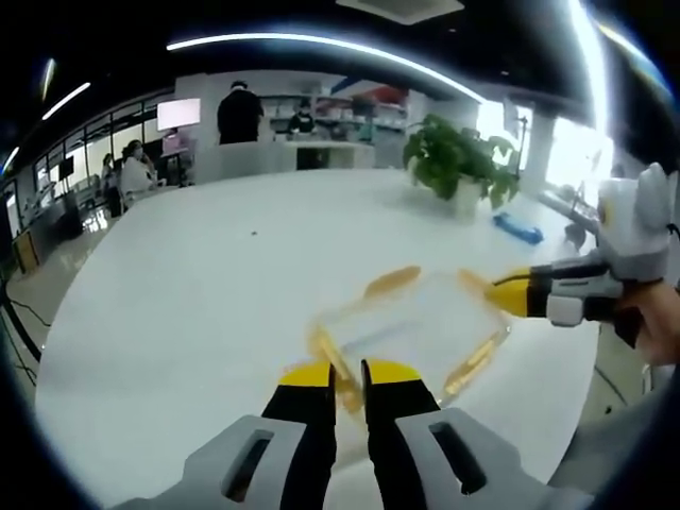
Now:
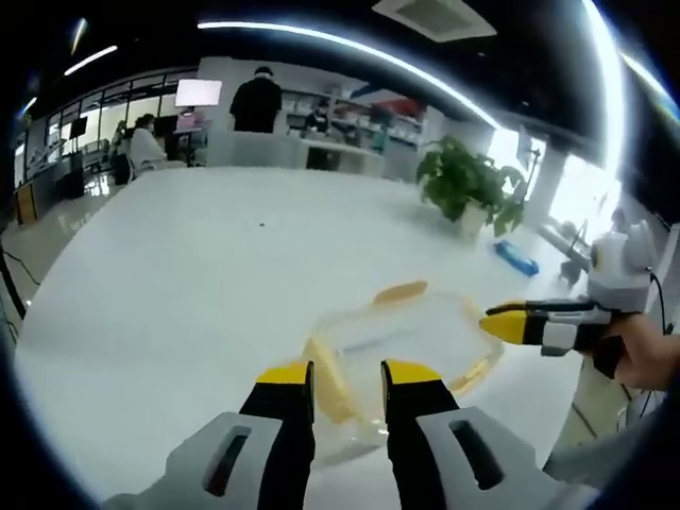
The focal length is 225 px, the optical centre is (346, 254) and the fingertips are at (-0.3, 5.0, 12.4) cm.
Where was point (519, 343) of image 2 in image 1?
[525, 316]
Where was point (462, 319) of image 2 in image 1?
[465, 297]
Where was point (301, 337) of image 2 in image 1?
[300, 337]
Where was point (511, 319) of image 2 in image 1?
[514, 292]
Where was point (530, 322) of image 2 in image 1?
[531, 296]
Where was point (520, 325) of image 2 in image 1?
[522, 299]
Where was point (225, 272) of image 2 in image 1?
[222, 285]
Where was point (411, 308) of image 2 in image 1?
[410, 294]
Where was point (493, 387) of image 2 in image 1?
[504, 368]
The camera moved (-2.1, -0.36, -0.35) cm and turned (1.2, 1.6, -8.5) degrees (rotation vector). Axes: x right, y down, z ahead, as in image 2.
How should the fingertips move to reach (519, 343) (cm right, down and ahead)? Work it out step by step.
Match in image 1: (525, 316)
Lens distortion: too large to triangulate
Depth ≈ 13.9 cm
Right of the camera ≈ 14.8 cm
Down from the camera ≈ 7.6 cm
Offset = (right, down, depth) - fingertips = (14.8, 7.6, 13.9) - (-0.3, 5.0, 12.4) = (15.1, 2.6, 1.5) cm
Would closing now pinch that exact spot? no
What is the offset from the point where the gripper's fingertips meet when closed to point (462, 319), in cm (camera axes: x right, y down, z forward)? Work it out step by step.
Match in image 1: (465, 297)
Lens distortion: too large to triangulate
Depth ≈ 30.7 cm
Right of the camera ≈ 18.1 cm
Down from the camera ≈ 10.0 cm
Offset = (right, down, depth) - fingertips = (18.1, 10.0, 30.7) - (-0.3, 5.0, 12.4) = (18.4, 5.0, 18.3) cm
Would closing now pinch that exact spot? no
